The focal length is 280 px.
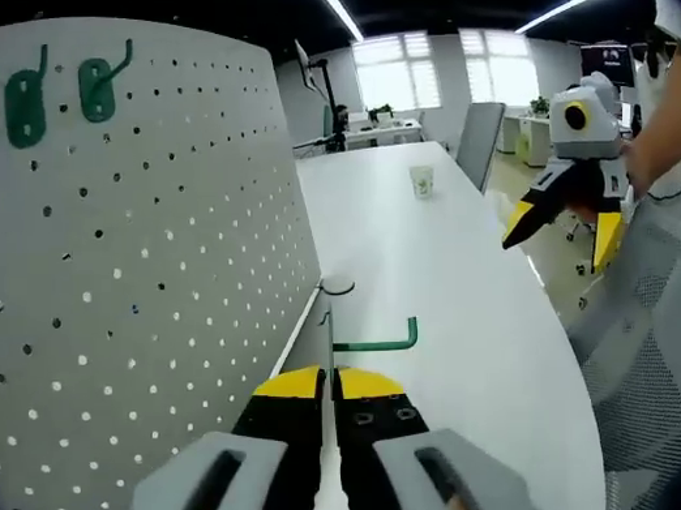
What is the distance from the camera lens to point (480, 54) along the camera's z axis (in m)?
3.985

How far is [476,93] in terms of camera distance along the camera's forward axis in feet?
14.665

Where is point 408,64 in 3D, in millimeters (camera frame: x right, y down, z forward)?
(1463, -3824, 4514)

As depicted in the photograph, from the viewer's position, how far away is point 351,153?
169.9 centimetres

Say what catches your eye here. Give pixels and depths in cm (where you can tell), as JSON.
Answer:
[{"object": "white desk", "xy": [449, 271], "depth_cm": 41.9}, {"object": "green hook assembly", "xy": [382, 346]}, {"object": "white pegboard", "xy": [124, 271], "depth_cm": 12.8}]

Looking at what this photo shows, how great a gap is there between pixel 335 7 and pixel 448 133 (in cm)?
344.2

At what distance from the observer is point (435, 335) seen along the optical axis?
31.4 cm

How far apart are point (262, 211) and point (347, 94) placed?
5.627 m

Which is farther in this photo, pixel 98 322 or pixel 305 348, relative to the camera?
pixel 305 348

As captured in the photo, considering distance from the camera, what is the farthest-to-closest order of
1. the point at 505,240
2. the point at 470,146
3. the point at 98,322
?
the point at 470,146
the point at 505,240
the point at 98,322

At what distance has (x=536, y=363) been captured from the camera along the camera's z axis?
23.3 cm

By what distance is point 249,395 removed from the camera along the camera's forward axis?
9.70 inches

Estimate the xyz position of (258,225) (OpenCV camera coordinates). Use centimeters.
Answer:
(-8.6, -3.1, 28.2)

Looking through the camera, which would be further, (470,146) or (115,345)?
(470,146)

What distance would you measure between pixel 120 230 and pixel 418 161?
1.240 m

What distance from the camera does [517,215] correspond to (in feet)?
0.653

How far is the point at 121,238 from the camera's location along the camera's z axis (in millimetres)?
126

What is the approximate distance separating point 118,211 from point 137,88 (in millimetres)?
87
